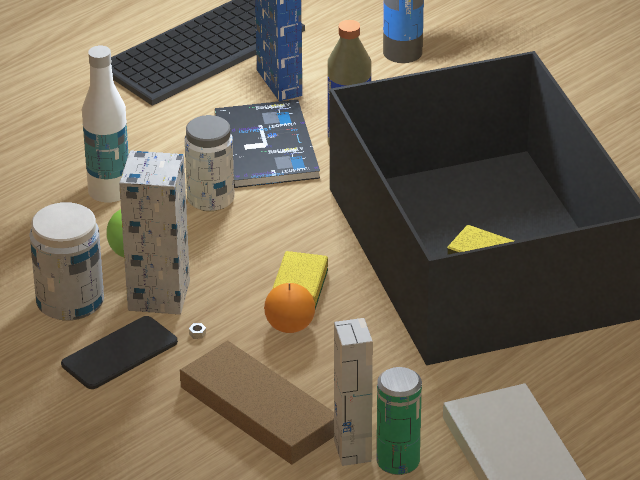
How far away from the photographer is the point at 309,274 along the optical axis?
327.3 centimetres

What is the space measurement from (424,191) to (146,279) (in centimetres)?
45.7

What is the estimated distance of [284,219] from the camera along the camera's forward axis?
11.195 ft

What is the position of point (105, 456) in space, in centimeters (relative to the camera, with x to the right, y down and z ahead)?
(-26.3, 26.6, 303.3)

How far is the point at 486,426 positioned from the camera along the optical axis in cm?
303.2

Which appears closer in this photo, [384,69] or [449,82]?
[449,82]

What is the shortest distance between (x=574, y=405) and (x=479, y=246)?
11.77 inches

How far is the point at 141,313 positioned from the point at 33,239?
179 millimetres

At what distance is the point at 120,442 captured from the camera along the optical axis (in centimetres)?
305.3

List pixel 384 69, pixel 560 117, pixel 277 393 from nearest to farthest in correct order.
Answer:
pixel 277 393 → pixel 560 117 → pixel 384 69

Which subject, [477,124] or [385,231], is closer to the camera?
[385,231]

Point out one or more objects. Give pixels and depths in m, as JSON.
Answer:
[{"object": "box", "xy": [259, 401], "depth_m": 3.065}]

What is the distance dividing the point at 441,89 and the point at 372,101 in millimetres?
101

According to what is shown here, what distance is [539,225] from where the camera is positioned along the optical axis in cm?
339.3

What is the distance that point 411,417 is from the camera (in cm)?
294.6

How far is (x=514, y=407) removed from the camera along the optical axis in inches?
120.46

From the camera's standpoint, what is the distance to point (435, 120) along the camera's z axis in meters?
3.447

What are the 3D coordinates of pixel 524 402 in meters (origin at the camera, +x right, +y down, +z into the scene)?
(0.254, 0.202, 3.067)
